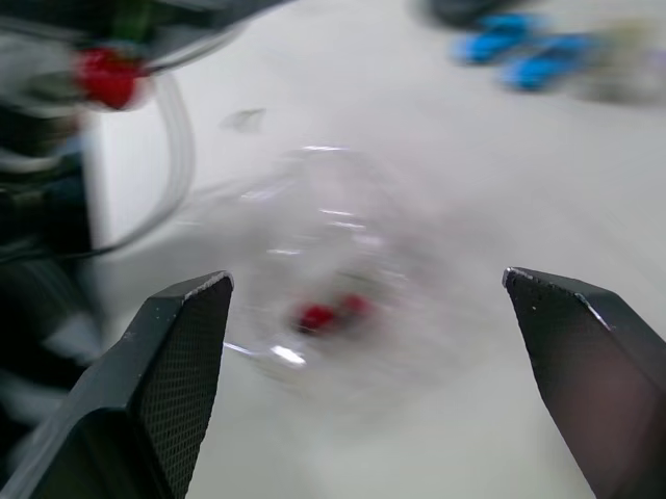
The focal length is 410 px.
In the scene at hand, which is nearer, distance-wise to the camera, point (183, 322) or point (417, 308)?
point (183, 322)

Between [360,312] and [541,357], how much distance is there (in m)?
0.224

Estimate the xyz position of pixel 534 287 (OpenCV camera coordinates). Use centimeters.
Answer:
(4.4, 0.8, 9.0)

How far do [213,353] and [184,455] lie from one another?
21 millimetres

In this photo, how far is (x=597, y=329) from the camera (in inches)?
2.67

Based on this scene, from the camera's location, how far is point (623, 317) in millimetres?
68

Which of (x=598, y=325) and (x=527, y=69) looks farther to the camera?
(x=527, y=69)

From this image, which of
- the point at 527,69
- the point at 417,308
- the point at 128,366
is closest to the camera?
the point at 128,366

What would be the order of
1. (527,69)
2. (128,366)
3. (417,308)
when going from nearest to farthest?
(128,366)
(417,308)
(527,69)

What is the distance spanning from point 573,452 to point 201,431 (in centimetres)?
6.9

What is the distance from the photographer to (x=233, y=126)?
500mm

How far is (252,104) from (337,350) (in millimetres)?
358

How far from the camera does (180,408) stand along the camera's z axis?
67mm

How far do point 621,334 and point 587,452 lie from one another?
0.076 feet

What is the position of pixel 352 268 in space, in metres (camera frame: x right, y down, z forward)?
(0.013, 0.015, 0.333)

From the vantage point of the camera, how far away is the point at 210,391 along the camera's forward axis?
81 millimetres

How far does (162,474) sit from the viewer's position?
0.061 metres

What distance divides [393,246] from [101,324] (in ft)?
0.918

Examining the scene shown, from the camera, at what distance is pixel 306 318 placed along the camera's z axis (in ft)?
1.039

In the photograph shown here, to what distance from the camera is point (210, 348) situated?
82mm

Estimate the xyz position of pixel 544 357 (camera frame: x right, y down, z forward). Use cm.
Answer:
(4.4, 2.2, 8.5)

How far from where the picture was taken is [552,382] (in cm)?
8.2
